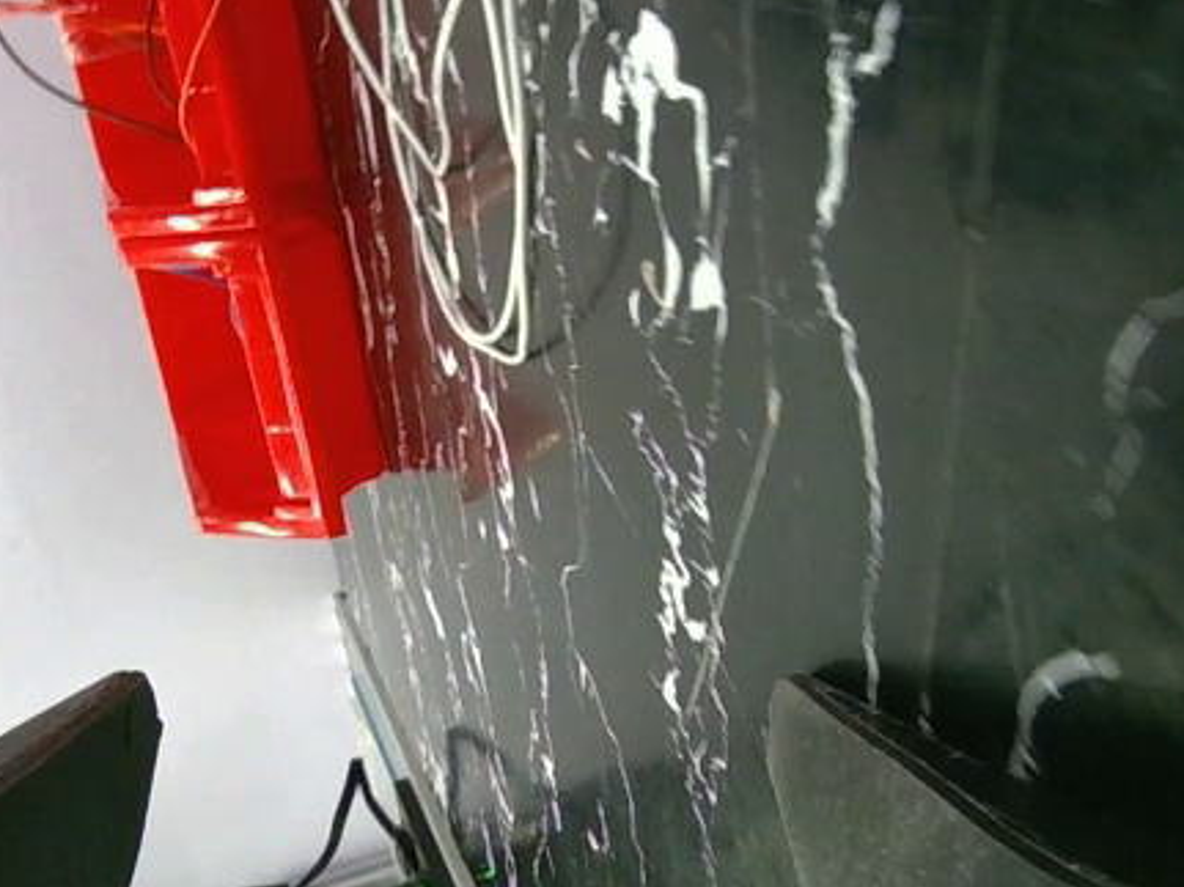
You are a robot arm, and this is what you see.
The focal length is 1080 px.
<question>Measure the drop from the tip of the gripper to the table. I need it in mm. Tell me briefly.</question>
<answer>The tips are 44 millimetres up.</answer>
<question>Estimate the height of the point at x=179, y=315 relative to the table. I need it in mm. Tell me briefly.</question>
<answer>It's 62 millimetres up.</answer>
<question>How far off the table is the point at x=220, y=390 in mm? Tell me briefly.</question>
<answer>Its height is 51 millimetres.</answer>
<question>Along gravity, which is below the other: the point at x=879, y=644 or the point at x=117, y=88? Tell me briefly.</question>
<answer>It's the point at x=879, y=644.</answer>
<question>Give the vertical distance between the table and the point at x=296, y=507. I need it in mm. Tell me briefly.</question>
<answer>It's 40 millimetres up.</answer>
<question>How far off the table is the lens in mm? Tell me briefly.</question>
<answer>The camera is at 69 millimetres.</answer>
